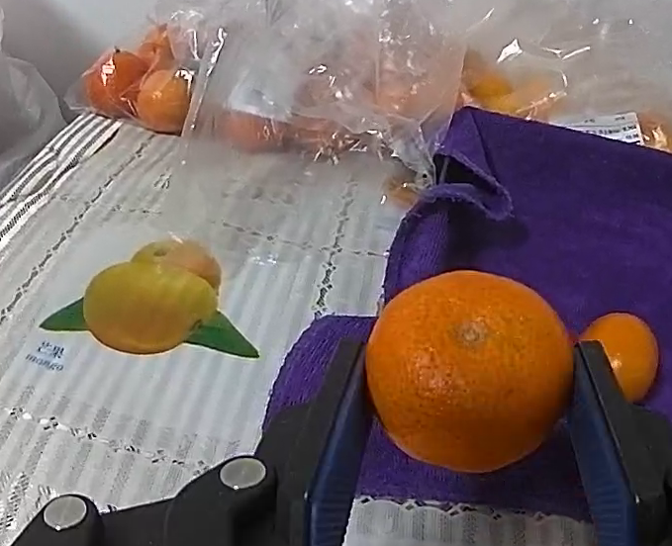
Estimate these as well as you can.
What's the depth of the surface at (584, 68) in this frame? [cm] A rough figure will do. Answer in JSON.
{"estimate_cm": 32}

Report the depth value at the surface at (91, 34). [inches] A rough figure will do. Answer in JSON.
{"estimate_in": 18}

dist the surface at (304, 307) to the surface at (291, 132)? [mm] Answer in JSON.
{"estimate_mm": 115}

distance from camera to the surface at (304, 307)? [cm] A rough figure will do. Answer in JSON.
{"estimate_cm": 25}

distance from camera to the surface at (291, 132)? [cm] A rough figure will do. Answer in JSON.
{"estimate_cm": 32}

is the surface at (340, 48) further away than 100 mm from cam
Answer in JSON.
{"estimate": true}

